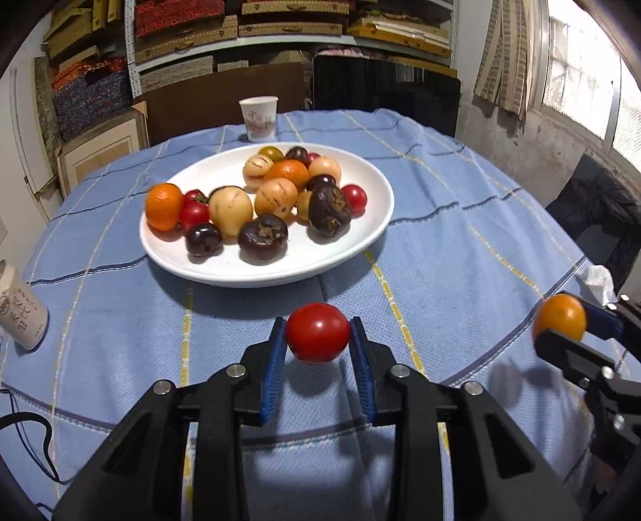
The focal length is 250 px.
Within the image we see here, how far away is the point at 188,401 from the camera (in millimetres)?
66

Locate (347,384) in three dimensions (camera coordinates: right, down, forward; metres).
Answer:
(0.019, 0.075, 0.140)

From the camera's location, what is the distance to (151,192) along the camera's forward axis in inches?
7.29

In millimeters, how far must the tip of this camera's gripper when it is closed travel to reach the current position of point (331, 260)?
46

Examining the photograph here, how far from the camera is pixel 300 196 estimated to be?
223mm

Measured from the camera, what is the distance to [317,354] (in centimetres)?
10.7

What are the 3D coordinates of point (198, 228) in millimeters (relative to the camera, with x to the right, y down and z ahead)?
(-97, -29, 183)

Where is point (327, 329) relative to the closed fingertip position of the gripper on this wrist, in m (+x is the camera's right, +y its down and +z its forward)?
(0.005, -0.006, -0.024)

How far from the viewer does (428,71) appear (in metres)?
1.011

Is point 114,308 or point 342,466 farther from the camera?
point 114,308

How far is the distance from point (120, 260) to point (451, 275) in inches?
13.19

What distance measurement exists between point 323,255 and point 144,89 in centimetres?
137.7

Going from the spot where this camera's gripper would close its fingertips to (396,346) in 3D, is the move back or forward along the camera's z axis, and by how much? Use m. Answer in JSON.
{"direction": "forward", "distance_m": 0.027}

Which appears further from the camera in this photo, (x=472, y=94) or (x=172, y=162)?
(x=472, y=94)

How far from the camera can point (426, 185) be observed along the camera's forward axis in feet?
0.965

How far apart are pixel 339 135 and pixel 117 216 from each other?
42.8 cm

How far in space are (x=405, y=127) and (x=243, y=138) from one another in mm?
351

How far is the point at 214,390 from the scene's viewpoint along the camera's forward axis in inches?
2.64

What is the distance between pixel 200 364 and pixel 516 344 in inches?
9.64

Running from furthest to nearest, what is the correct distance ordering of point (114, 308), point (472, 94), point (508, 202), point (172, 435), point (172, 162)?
point (472, 94) → point (172, 162) → point (508, 202) → point (114, 308) → point (172, 435)

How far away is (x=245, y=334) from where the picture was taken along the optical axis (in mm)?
162

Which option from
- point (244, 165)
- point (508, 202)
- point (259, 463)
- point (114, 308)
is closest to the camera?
point (259, 463)

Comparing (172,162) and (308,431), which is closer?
(308,431)

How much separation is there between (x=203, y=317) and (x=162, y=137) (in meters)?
1.238

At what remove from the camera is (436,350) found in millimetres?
153

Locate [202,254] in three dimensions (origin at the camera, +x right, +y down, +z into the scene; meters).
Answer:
(-0.094, -0.008, 0.187)

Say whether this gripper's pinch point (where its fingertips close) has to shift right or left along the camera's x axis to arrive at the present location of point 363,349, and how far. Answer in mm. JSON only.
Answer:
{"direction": "right", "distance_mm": 19}
